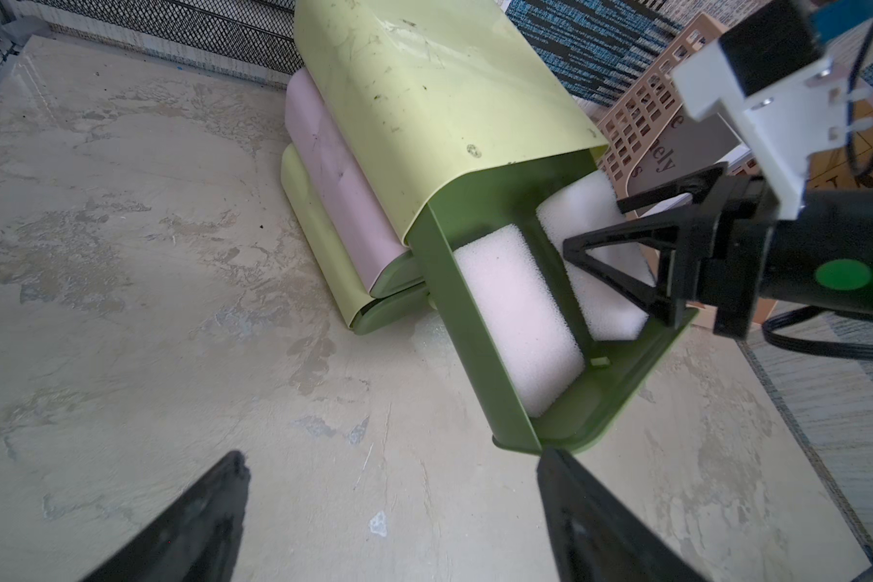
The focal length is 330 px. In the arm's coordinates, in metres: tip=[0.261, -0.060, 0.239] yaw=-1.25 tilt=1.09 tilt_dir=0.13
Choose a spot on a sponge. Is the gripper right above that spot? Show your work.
Sponge: at (526, 324)
Spot straight below the gripper: (306, 499)
Offset right in the picture ≈ 0.112 m
Offset up in the picture ≈ 0.089 m
Picture right, in the arm's axes = (cos(yaw), sin(yaw)) = (cos(-1.25), sin(-1.25)) = (0.315, -0.949)
Picture up, in the arm's axes = (-sin(yaw), cos(yaw)) = (0.949, 0.315)
Move = offset right × picture right + offset up × picture up = 0.112 × (0.315, -0.949) + 0.089 × (0.949, 0.315) = (0.120, -0.078) m
New position = tip + move = (0.261, -0.060) + (0.120, -0.078) = (0.381, -0.138) m
Length of the move = √(0.120² + (-0.078)²) = 0.143 m
Lined up (within 0.02 m)? 0.143 ≥ 0.02, so no
